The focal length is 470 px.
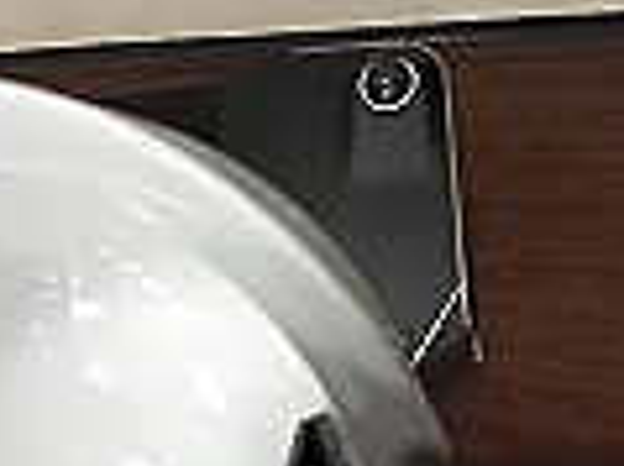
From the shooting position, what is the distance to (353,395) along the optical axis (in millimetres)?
109

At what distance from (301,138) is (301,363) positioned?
348 mm

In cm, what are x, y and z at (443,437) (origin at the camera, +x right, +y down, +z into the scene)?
(3.0, 4.6, 10.9)

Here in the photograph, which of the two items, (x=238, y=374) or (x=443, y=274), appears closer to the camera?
(x=238, y=374)

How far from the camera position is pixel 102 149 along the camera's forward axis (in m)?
0.110

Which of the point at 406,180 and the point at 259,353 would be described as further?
the point at 406,180

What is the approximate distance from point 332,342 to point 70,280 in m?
0.097

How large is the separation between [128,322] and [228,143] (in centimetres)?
34.7

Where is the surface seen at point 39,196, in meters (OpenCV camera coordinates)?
(-0.080, -0.011, 0.135)

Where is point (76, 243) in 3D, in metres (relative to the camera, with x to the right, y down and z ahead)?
(-0.075, 0.003, 0.148)

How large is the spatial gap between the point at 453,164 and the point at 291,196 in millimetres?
151

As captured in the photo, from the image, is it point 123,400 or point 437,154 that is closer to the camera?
point 123,400

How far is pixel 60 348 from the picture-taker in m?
0.157

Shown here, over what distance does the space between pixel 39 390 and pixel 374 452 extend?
11.7 centimetres

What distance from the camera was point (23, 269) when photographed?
0.152m

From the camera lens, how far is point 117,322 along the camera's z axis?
0.514 feet

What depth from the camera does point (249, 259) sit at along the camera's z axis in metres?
0.109

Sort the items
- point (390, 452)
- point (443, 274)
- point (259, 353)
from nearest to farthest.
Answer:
point (390, 452), point (259, 353), point (443, 274)

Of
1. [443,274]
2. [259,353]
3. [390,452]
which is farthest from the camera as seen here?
[443,274]

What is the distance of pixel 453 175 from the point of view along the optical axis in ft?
1.417

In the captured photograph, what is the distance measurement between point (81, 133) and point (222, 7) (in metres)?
0.737

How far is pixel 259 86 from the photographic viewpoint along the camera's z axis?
0.490 meters

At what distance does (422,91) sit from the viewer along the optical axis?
453 mm
